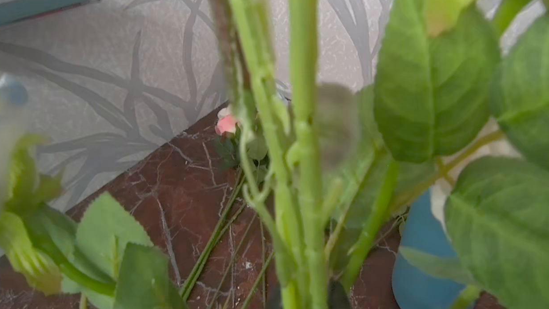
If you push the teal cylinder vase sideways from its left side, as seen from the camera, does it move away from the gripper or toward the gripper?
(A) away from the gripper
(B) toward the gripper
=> A
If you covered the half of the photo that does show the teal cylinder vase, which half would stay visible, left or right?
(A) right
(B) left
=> B
